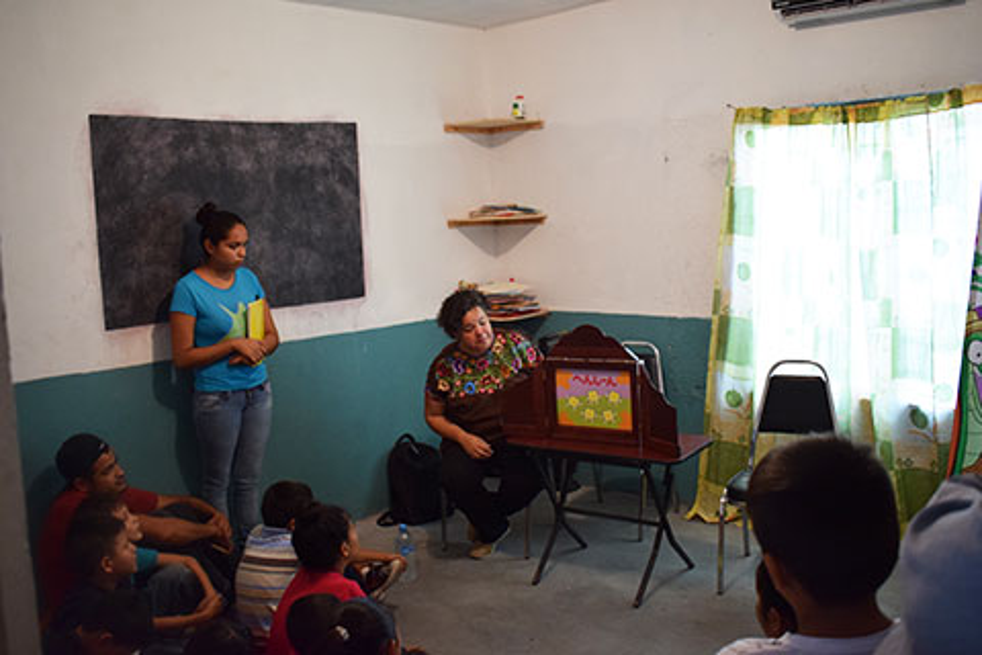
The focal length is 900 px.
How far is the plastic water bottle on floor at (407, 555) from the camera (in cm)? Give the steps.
Endpoints: (402, 523), (409, 580)
Physical size ~ 27.0 cm
Apparent size = sqrt((409 - 402)**2 + (580 - 523)**2) = 57 px
Distance from the camera = focal length * physical size / apparent size = 900 * 27.0 / 57 = 426.3 cm
